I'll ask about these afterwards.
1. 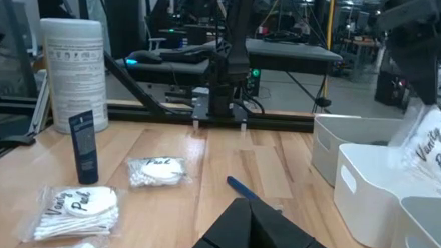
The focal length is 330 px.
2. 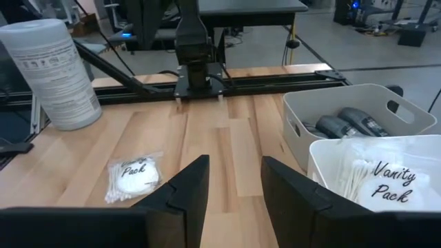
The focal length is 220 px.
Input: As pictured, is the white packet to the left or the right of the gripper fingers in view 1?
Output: Right.
